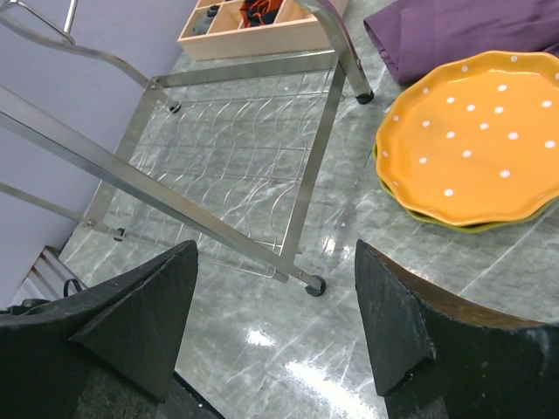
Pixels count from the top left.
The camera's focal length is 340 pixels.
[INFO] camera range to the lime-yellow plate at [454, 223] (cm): 31.5
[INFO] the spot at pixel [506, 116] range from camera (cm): 33.6
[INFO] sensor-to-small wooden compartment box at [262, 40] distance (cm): 56.6
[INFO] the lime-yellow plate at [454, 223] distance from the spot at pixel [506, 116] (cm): 12.3
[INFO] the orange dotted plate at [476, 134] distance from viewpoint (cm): 34.5
